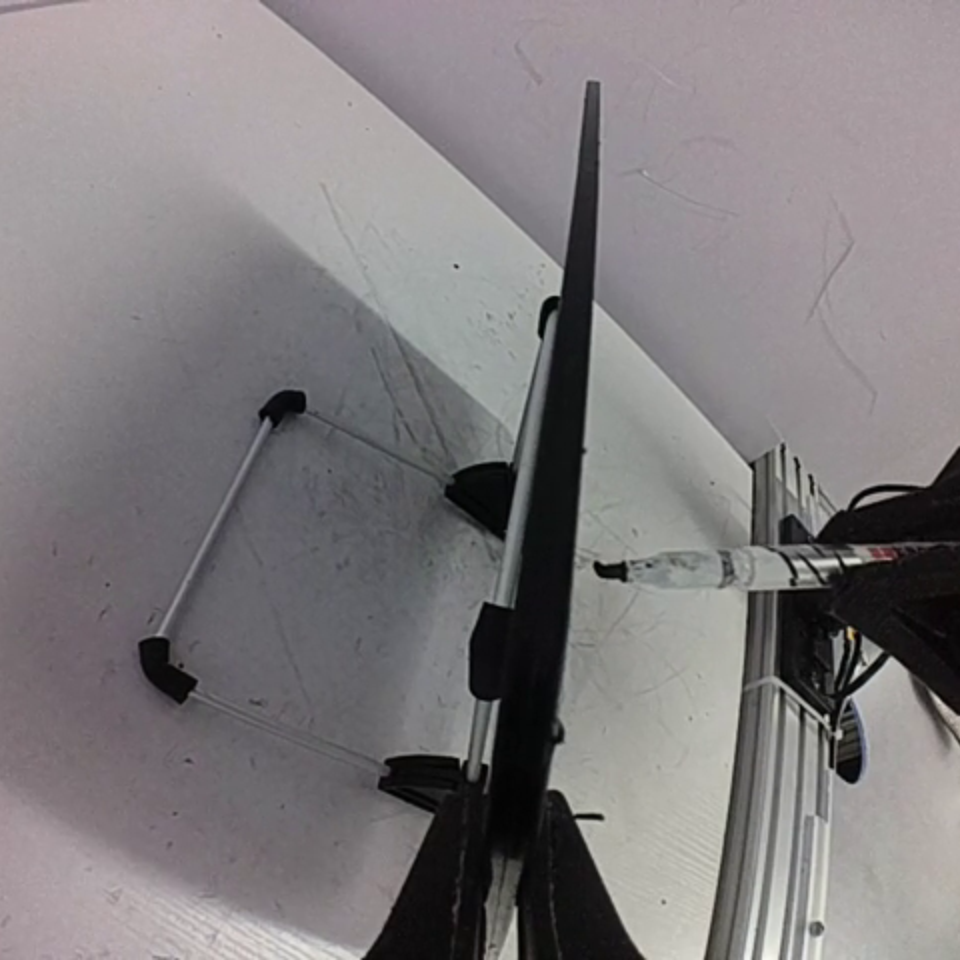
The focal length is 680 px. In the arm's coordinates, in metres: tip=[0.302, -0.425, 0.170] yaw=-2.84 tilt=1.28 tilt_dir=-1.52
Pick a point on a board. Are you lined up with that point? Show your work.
Board: at (557, 501)
Spot straight below the gripper: (207, 876)
Gap right in the picture ≈ -0.019 m (measured in the arm's xy plane; from this camera angle, the point appears right of the landing spot)
Gap up in the picture ≈ 0.031 m
Picture right, in the arm's axes = (cos(yaw), sin(yaw)) = (cos(-2.84), sin(-2.84)) = (-0.955, -0.297)
Picture up, in the arm's axes = (-sin(yaw), cos(yaw)) = (0.297, -0.955)
Move = gap right × picture right + gap up × picture up = -0.019 × (-0.955, -0.297) + 0.031 × (0.297, -0.955) = (0.027, -0.024) m
New position = tip + move = (0.302, -0.425) + (0.027, -0.024) = (0.329, -0.449) m
Distance to move = √(0.027² + (-0.024)²) = 0.036 m
Lined up (within 0.02 m)? 0.036 ≥ 0.02, so no
